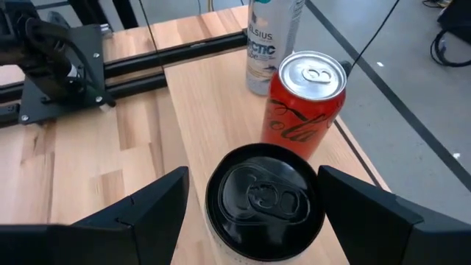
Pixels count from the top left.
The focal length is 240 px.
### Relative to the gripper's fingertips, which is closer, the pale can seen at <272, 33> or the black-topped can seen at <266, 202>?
black-topped can

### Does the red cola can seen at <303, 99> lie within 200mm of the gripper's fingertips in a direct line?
Yes.

